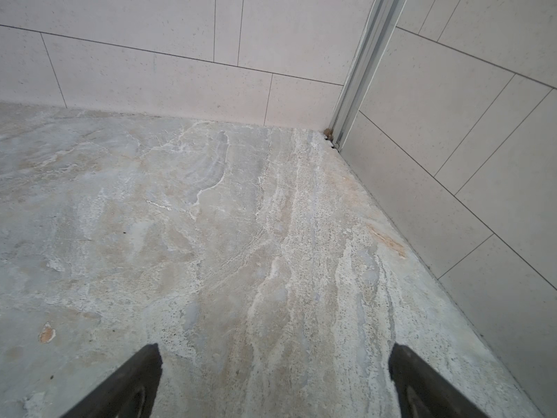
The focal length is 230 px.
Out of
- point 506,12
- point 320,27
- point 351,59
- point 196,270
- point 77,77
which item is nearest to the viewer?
point 196,270

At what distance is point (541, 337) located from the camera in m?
0.23

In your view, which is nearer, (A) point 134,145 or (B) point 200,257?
(B) point 200,257

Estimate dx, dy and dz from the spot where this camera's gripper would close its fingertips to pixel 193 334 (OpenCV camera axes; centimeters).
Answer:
(-5.9, 2.9, 7.3)

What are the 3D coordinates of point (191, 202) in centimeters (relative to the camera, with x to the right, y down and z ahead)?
(-9.5, -0.5, 25.5)

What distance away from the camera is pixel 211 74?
38.8cm

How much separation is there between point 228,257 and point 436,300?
21.4cm

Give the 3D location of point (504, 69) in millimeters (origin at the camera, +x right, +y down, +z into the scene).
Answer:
(243, -140, 270)

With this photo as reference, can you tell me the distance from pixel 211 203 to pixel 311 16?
1.070ft

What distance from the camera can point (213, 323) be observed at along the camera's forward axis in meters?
0.17

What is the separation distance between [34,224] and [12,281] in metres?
0.05

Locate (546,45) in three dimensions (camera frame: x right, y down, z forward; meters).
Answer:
(0.255, -0.145, 0.242)

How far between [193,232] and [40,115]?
0.27 meters

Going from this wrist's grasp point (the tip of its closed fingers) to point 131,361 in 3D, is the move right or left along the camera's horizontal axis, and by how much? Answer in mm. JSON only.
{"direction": "left", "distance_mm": 49}

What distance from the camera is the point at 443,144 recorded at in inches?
12.75

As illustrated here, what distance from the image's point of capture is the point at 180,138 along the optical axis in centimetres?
33.9

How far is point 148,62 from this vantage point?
35.5cm

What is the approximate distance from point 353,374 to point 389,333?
0.05m

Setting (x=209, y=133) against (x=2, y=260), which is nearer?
(x=2, y=260)

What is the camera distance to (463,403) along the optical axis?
6.0cm

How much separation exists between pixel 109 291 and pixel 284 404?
0.486ft

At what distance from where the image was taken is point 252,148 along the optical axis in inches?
14.36

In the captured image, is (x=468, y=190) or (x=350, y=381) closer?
(x=350, y=381)

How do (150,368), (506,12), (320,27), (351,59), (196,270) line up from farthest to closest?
(351,59) → (320,27) → (506,12) → (196,270) → (150,368)

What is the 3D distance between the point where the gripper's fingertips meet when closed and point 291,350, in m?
0.09

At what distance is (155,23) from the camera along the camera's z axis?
0.33 meters

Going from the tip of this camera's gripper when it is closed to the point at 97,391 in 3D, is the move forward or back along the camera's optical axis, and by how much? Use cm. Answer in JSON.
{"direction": "back", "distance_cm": 2.4}
